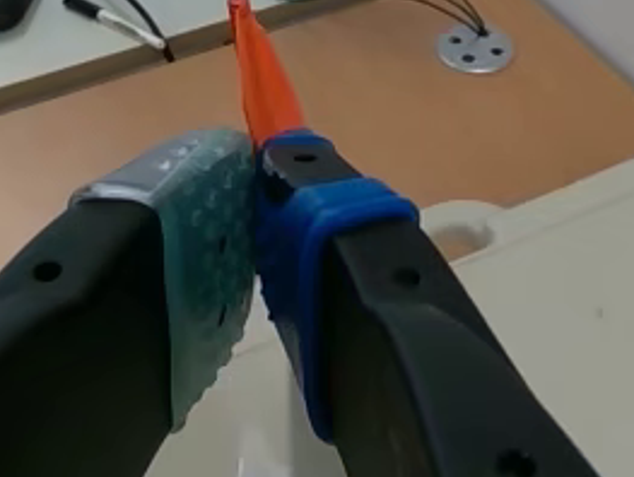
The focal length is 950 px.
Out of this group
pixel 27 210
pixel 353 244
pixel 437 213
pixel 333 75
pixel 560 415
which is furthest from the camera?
pixel 333 75

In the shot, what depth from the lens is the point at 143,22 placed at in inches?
36.57

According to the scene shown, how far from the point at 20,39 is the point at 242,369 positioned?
62.6 centimetres

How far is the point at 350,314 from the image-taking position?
96 millimetres

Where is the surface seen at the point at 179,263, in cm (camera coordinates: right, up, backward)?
(-1.6, -0.3, -11.0)

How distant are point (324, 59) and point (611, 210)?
48.1 cm

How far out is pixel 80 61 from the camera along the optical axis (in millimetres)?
898

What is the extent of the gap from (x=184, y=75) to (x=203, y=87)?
0.088 ft

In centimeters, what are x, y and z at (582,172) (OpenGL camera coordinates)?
(22.4, 5.6, -79.0)

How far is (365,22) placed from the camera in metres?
0.936

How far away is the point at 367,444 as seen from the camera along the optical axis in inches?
3.64

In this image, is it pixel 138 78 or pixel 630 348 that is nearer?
pixel 630 348

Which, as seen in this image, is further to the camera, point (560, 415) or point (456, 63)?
point (456, 63)

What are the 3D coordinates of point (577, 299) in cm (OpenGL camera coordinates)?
(12.0, -2.8, -43.5)

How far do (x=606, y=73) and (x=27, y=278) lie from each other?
850 millimetres

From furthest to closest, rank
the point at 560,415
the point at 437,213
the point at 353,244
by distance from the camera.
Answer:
the point at 437,213 → the point at 560,415 → the point at 353,244

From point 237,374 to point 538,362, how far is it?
13.0 centimetres

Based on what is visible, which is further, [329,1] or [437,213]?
[329,1]

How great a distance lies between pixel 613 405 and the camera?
40.0 cm

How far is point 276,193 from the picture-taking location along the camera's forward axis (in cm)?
11.8

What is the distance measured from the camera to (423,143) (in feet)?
2.687

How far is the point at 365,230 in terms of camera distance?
0.103 m

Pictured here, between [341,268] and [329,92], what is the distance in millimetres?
782
